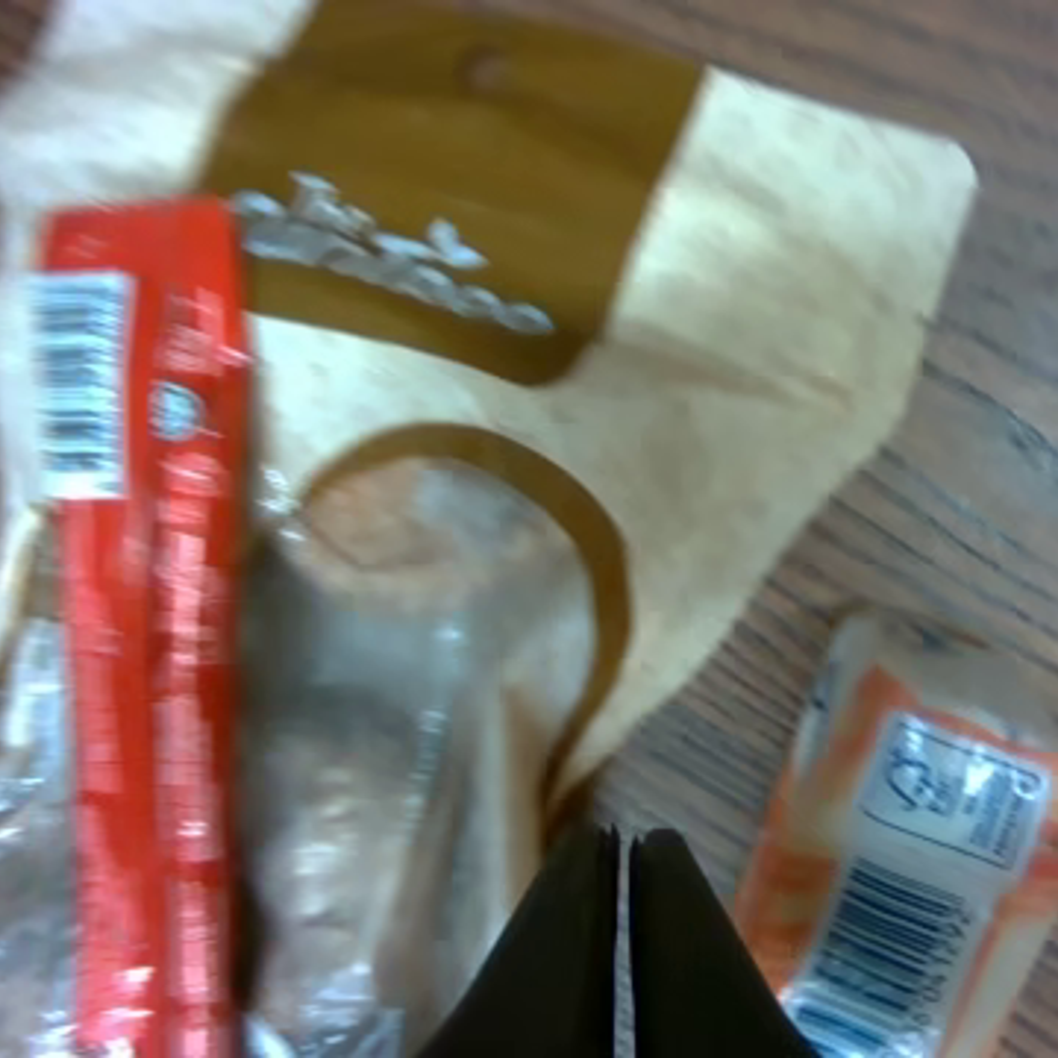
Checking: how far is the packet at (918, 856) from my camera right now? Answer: 10.6 cm
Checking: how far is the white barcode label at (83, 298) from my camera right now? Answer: 13.4 cm
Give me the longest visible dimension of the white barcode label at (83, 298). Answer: 3.2 cm
